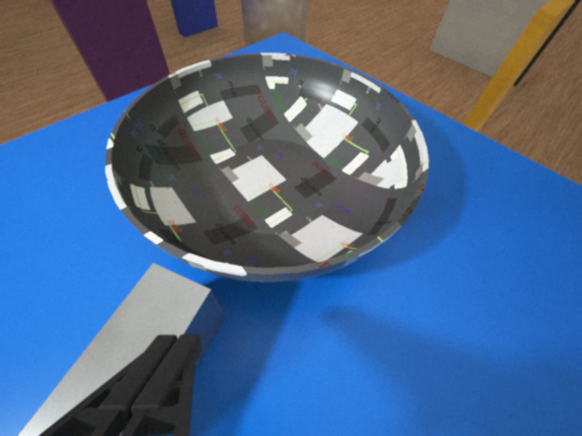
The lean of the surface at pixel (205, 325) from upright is 0 degrees.
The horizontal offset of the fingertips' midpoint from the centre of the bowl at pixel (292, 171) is 0.169 meters.
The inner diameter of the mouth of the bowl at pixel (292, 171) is 0.244 meters.
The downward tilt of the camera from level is 56 degrees.
